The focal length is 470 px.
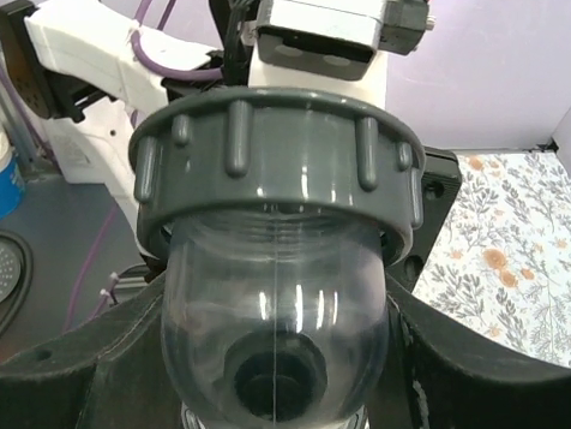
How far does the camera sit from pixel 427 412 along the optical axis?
87 millimetres

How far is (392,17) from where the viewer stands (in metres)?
0.159

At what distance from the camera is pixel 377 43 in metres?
0.154

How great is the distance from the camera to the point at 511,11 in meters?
0.758

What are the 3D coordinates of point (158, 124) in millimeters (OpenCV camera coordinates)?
(-25, -18, 94)

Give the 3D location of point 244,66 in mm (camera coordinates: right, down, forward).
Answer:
(-23, -84, 266)

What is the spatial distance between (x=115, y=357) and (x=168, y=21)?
696 millimetres

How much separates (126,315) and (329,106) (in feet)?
0.231

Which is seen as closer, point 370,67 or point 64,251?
point 370,67

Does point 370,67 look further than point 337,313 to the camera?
Yes

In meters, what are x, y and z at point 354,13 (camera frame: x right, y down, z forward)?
(0.022, -0.065, 0.152)

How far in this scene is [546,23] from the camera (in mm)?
785

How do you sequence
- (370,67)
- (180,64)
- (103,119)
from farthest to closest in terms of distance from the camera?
1. (103,119)
2. (180,64)
3. (370,67)

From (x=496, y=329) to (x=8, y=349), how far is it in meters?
0.087

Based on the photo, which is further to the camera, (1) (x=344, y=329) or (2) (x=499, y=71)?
(2) (x=499, y=71)

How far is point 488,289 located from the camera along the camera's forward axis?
2.491 feet

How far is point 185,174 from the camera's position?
89 mm

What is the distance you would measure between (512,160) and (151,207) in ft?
3.246

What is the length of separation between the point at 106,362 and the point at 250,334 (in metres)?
0.031

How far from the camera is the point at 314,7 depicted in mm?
151

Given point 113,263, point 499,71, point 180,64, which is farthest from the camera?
point 499,71

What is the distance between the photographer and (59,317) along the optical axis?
94mm
